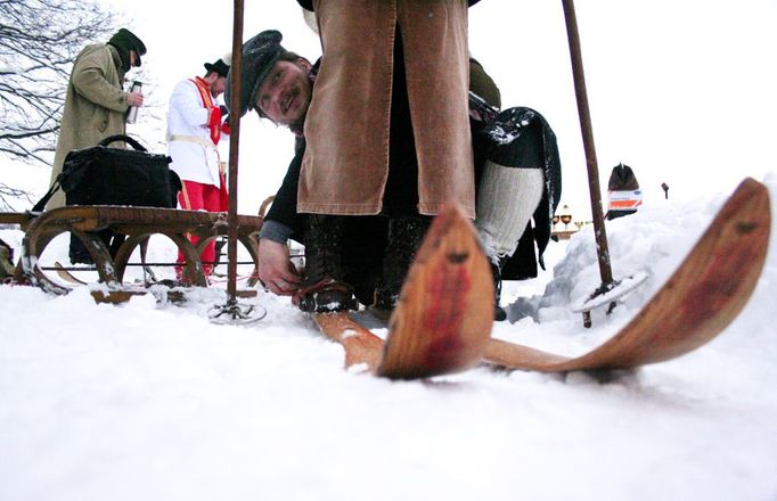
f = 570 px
Where along the depth axis is the leather boot at [324, 268], counting from the camera in centimeters? No need to be exact. Tell me briefly.
About 154 centimeters.
Please work out how wide the leather boot at [324, 268] is. I need it in centimeters. No need to be exact. Tell me briefly.
Just about 10 centimeters.
